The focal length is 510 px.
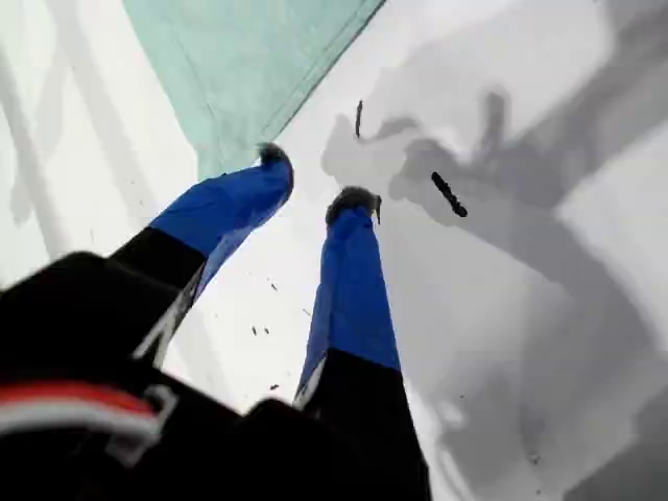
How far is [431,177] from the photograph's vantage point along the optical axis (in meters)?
0.157

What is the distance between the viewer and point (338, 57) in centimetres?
16.7

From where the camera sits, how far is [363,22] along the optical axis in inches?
6.14

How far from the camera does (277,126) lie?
7.64 inches

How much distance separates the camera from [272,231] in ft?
0.709
